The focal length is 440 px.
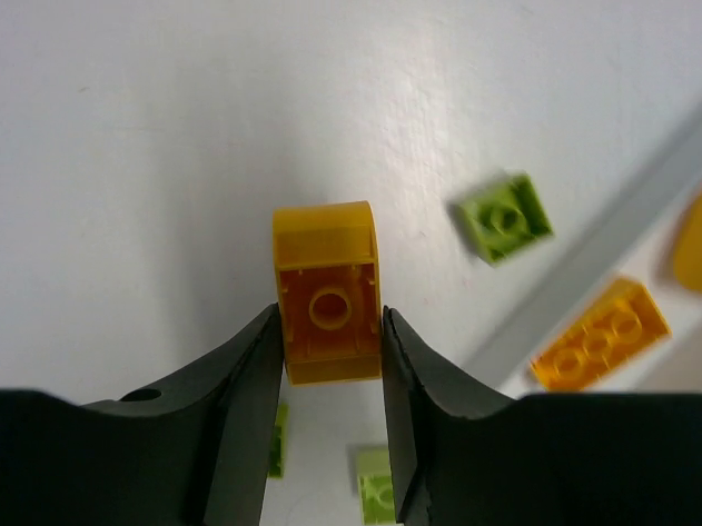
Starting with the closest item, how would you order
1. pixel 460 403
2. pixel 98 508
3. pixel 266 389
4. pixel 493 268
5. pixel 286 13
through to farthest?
1. pixel 98 508
2. pixel 460 403
3. pixel 266 389
4. pixel 286 13
5. pixel 493 268

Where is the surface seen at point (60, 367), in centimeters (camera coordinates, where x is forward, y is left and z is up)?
(22.7, 15.3, -5.5)

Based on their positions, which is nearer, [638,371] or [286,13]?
[286,13]

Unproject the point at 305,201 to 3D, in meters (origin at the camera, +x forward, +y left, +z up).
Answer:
(0.212, 0.022, 0.030)

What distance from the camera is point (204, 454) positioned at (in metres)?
0.065

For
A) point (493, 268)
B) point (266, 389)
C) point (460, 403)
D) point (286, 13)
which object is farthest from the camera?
point (493, 268)

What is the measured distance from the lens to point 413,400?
0.075 metres

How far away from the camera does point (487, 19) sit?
197mm

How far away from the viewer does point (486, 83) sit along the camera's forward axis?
0.202 m

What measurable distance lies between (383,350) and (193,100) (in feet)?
0.488

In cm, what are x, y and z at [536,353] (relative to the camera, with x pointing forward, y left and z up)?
(18.9, -8.1, -3.9)

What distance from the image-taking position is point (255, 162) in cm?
20.8

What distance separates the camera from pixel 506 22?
0.197m

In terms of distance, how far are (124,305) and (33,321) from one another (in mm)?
48

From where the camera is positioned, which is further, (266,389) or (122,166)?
(122,166)

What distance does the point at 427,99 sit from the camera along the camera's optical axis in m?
0.204

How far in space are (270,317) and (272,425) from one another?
0.102ft

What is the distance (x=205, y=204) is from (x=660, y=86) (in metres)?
0.223

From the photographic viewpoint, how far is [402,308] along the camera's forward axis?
0.223 metres

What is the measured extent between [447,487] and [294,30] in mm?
198

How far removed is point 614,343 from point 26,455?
0.754 ft

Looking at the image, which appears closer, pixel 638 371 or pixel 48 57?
pixel 48 57

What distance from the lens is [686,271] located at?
0.205 meters
